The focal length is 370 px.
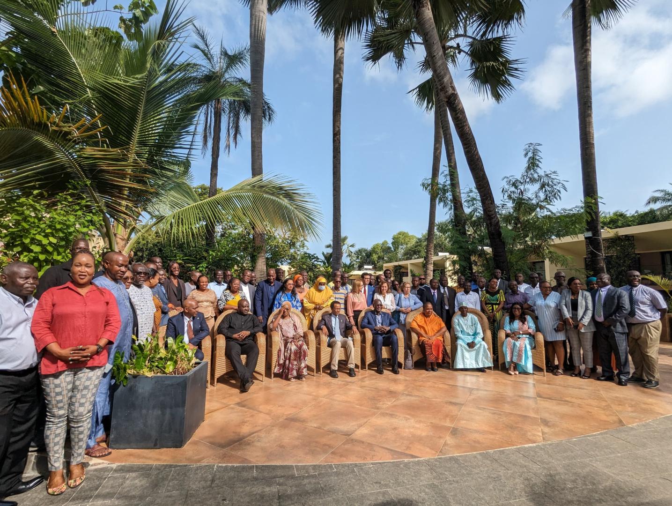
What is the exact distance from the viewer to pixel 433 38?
7.32 m

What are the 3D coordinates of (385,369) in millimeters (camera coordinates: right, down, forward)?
(825, 1953, 6129)

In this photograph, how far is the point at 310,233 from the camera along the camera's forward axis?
20.4ft

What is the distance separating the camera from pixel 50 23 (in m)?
4.46

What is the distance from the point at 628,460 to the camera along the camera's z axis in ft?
9.29

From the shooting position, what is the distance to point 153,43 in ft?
16.5

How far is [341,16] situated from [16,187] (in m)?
7.87

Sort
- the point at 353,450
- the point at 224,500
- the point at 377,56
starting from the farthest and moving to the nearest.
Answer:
the point at 377,56 → the point at 353,450 → the point at 224,500

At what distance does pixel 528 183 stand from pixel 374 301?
495cm

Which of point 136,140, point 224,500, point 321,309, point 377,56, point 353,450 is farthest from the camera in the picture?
point 377,56

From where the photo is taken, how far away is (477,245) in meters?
8.98

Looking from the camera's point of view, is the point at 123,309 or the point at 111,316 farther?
the point at 123,309

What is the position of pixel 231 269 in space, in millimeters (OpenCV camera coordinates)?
(-2942, 466, 10242)

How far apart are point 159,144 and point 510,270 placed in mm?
7418

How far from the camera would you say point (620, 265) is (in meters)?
15.0

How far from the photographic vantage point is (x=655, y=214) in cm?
2422

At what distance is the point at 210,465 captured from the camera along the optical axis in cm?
274

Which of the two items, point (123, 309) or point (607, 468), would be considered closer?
point (607, 468)

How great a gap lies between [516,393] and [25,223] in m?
5.73

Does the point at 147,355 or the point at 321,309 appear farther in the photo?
the point at 321,309

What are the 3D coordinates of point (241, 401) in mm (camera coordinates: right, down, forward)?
(-1127, 1774, 4371)

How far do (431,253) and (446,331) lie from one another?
6.22 meters

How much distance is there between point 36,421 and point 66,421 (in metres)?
0.31
